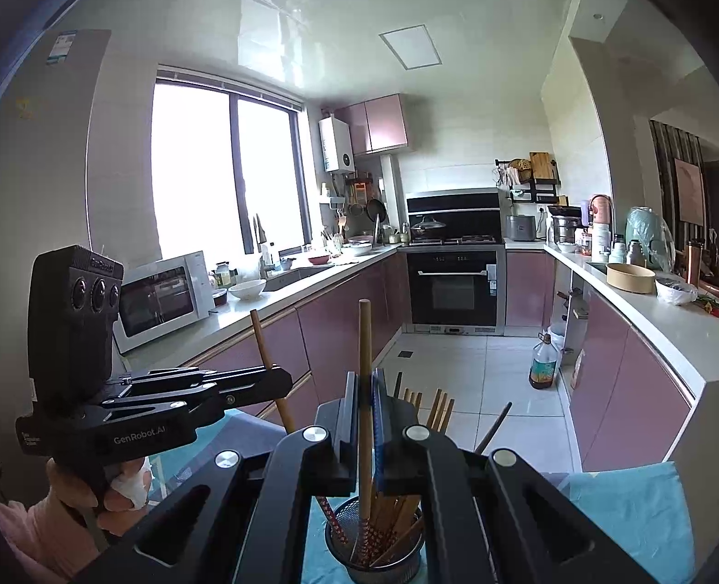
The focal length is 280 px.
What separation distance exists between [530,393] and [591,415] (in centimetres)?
66.6

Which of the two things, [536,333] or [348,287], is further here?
[536,333]

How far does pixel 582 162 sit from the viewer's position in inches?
54.32

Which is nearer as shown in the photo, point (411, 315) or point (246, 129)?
point (246, 129)

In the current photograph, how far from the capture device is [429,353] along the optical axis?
2.151m

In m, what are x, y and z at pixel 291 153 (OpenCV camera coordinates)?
(-0.605, -1.242, 2.252)

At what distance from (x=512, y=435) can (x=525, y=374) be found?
613 millimetres

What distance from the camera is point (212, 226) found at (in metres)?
1.545

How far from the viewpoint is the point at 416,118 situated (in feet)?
8.152

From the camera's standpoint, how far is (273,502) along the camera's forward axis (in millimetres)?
48

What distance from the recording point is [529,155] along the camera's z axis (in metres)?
2.110

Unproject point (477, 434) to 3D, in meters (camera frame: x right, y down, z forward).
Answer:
(0.604, 0.719, 1.216)

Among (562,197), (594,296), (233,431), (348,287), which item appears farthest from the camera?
(562,197)

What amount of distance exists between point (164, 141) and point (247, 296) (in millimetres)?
1058

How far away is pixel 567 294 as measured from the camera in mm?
1449

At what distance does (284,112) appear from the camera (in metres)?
2.094

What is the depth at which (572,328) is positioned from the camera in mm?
1301

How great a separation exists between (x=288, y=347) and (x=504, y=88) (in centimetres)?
288.3

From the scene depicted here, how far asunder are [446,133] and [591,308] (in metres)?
2.241

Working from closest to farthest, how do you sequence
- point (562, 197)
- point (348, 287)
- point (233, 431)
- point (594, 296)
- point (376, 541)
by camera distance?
point (376, 541) < point (233, 431) < point (594, 296) < point (348, 287) < point (562, 197)

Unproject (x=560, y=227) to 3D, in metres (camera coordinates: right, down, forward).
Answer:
(1.388, -0.473, 1.556)

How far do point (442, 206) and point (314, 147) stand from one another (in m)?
1.311
